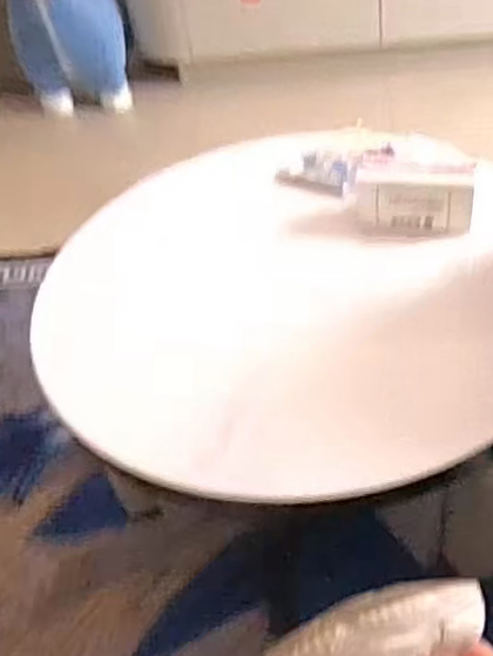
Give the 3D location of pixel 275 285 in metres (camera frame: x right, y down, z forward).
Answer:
(0.048, -0.063, 1.171)

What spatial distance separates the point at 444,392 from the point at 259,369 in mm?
265

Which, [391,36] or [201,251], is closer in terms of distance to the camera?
[201,251]

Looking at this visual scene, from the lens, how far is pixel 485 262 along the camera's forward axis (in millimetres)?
1140

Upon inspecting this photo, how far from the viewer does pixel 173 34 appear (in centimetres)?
244.3

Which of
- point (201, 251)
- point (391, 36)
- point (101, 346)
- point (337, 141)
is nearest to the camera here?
point (101, 346)

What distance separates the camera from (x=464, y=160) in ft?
3.737

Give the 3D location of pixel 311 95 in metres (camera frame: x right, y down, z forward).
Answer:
(0.229, -0.771, 2.564)

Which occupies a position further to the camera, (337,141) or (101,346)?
(337,141)

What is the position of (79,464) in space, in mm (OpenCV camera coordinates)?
(-312, 261, 1392)

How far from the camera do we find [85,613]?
1.191m

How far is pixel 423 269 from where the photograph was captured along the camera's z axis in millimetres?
1155

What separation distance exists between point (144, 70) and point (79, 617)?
1866mm

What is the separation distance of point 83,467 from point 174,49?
157.6cm

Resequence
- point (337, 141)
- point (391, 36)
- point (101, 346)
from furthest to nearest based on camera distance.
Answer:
point (391, 36) > point (337, 141) > point (101, 346)

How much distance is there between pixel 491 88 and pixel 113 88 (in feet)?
4.041

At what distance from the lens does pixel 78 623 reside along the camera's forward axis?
3.872 feet

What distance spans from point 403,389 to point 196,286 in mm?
362

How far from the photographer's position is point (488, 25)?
2.357 meters

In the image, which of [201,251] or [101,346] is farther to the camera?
[201,251]

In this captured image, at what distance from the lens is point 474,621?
0.471m

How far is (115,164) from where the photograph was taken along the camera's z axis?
104.62 inches

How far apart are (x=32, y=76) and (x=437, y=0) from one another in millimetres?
1262
